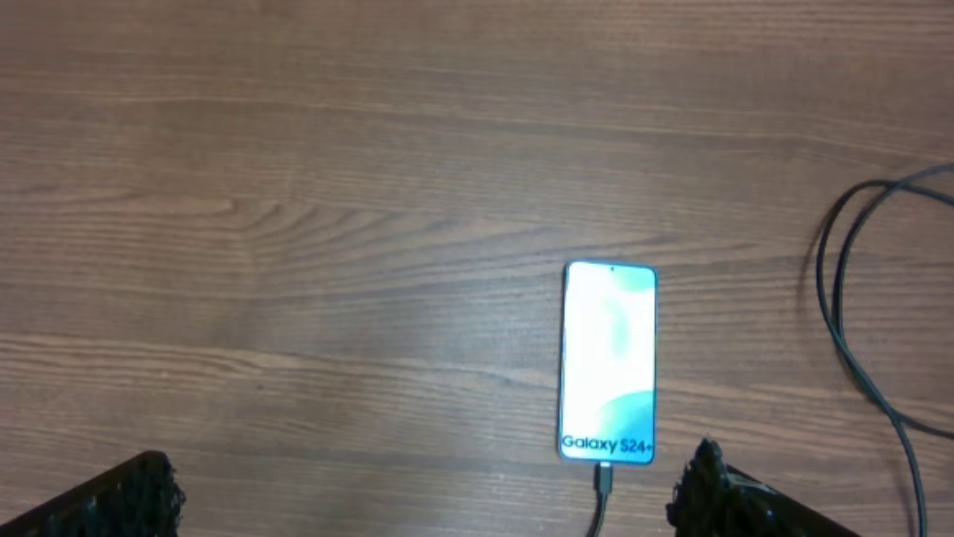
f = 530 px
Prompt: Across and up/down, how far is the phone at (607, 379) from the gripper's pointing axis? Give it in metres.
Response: Right by 0.135 m / down by 0.172 m

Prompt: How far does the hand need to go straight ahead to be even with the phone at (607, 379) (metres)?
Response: Approximately 0.278 m

